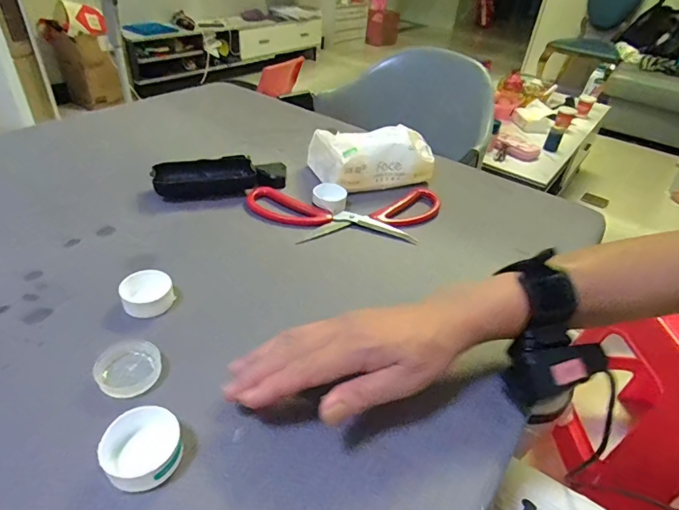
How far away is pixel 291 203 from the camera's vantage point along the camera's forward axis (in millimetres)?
492

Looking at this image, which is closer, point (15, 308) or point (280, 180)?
point (15, 308)

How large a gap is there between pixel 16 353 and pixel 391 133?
1.430 feet

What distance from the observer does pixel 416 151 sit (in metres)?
0.544

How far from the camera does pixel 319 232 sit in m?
0.461

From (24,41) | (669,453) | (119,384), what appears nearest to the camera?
(119,384)

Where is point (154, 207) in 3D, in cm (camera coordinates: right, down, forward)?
(-20.3, -5.2, 47.1)

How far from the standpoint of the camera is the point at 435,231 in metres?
0.490

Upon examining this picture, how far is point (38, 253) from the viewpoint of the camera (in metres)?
0.390

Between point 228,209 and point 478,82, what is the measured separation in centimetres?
88.0

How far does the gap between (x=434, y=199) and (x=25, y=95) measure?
2.322 m

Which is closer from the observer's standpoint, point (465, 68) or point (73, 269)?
point (73, 269)

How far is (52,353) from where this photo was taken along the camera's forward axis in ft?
0.999

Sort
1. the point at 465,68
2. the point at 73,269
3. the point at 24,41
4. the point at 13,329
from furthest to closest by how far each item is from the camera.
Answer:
1. the point at 24,41
2. the point at 465,68
3. the point at 73,269
4. the point at 13,329

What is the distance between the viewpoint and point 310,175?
569mm

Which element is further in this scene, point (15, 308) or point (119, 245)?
point (119, 245)

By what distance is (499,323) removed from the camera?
0.915 ft

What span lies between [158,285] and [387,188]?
30.6 cm

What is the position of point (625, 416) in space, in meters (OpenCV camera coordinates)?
(0.789, 0.444, 1.187)

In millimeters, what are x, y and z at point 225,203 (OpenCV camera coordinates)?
(-127, -57, 483)

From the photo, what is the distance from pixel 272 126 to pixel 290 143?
67mm

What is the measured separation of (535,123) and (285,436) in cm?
222.1

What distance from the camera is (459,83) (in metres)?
1.130
